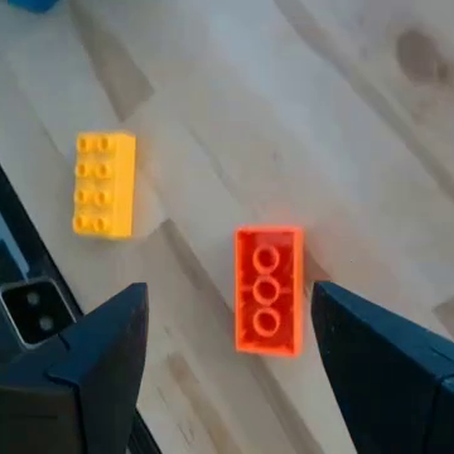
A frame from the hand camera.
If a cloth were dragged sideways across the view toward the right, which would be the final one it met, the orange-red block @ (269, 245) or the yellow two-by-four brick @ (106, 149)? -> the orange-red block
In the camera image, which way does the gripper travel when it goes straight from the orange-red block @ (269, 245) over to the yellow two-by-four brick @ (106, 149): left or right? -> left
